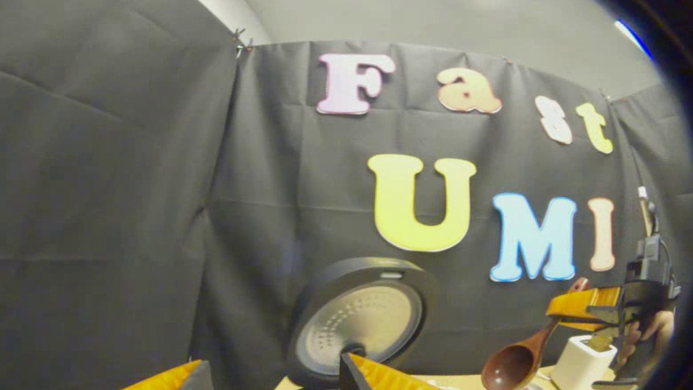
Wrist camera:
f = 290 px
Prompt: What distance is the point at x=375, y=171 from the camera at?
Response: About 92.4 centimetres

Prompt: The point at x=434, y=158 farther than the point at x=143, y=389 by?
Response: About 86.2 centimetres

Prompt: Quick one: depth of the point at x=328, y=104?
Response: About 102.6 centimetres

Prompt: How far is it from the point at x=143, y=389 over to the point at x=375, y=171?
Response: About 89.0 centimetres

Prompt: Guess how far the point at x=269, y=104 is from the lens.
Response: About 104.0 centimetres

